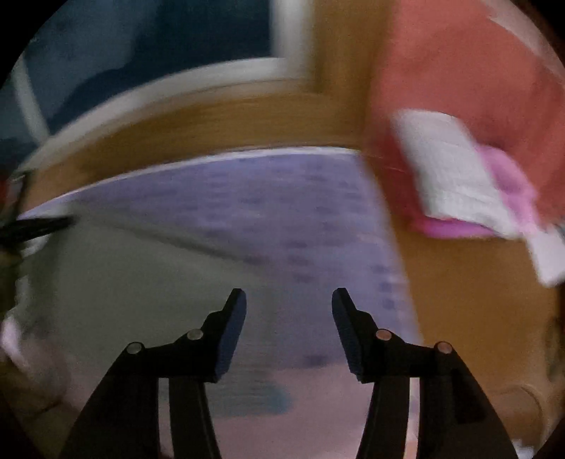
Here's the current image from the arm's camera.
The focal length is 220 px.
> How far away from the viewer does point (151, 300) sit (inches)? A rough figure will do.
7 in
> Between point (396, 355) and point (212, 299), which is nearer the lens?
point (396, 355)
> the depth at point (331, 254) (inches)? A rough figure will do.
8 in
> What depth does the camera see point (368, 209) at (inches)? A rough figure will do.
9 in
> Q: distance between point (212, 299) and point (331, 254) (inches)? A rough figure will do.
5 in
